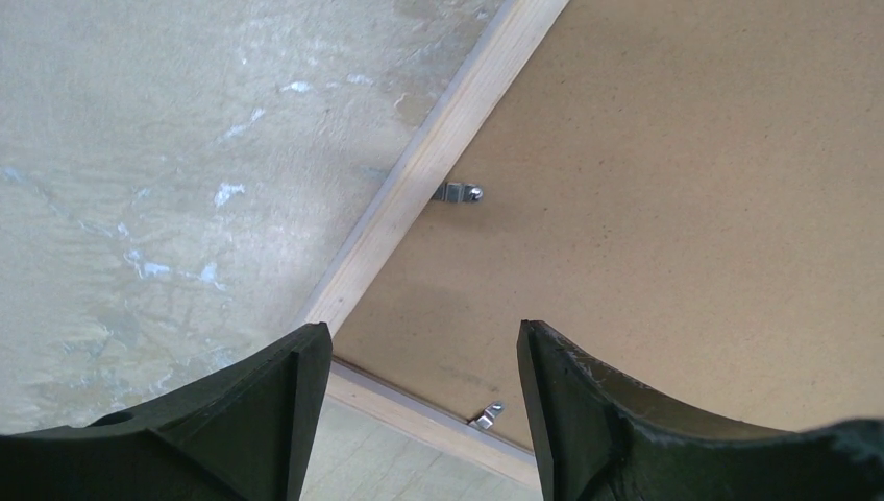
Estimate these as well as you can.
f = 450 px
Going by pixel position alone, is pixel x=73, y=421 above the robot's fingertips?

no

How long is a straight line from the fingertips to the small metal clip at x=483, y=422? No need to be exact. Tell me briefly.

roughly 101 mm

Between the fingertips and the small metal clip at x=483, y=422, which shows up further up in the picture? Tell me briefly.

The fingertips are further up in the picture.

